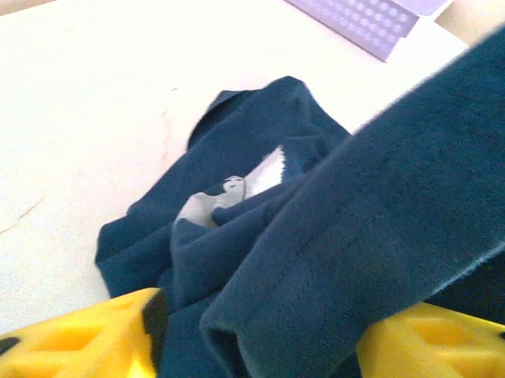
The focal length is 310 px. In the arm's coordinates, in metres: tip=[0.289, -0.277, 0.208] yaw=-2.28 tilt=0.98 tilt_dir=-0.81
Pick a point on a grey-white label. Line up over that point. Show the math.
Grey-white label: pixel (237, 185)
Spot straight below the gripper: (226, 345)
Error right in the image ≈ 0.003 m
Error up in the image ≈ 0.120 m
Image right, in the arm's axes = (cos(yaw), sin(yaw)) = (cos(-2.28), sin(-2.28)) = (-0.651, -0.759)
Image up, in the arm's axes = (-sin(yaw), cos(yaw)) = (0.759, -0.651)
Move = error right * image right + error up * image up = 0.003 * (-0.651, -0.759) + 0.120 * (0.759, -0.651) = (0.089, -0.080) m
New position = tip + move = (0.289, -0.277) + (0.089, -0.080) = (0.378, -0.357) m
Distance to move = sqrt(0.089^2 + (-0.080)^2) = 0.120 m
Lined up before the move (within 0.02 m)? 0.120 >= 0.02, so no
